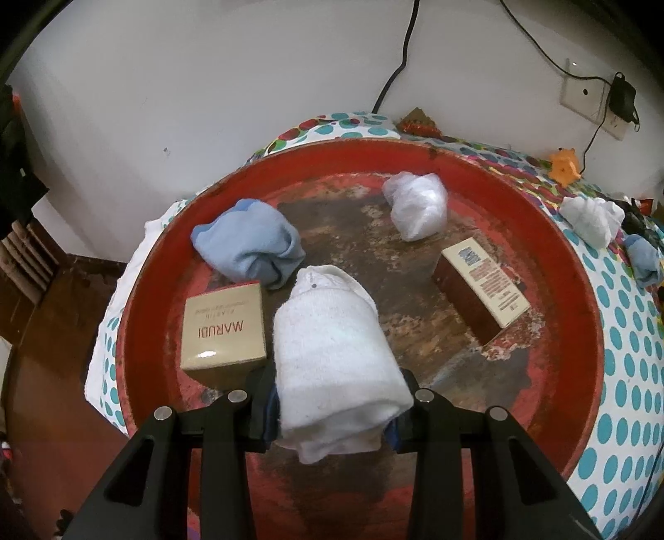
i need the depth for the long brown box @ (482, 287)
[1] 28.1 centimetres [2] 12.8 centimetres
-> [2] 12.8 centimetres
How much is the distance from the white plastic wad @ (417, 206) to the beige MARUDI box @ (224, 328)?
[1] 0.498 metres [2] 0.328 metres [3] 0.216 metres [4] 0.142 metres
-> [4] 0.142 metres
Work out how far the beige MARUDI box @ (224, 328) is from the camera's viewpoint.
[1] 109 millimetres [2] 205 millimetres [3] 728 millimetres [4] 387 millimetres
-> [1] 109 millimetres
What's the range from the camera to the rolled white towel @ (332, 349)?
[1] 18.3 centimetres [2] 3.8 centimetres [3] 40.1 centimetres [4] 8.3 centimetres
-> [4] 8.3 centimetres
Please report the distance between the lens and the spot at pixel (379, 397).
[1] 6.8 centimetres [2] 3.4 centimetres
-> [1] 6.8 centimetres
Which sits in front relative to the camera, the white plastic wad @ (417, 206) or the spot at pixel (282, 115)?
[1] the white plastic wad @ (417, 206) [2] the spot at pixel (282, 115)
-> [1] the white plastic wad @ (417, 206)
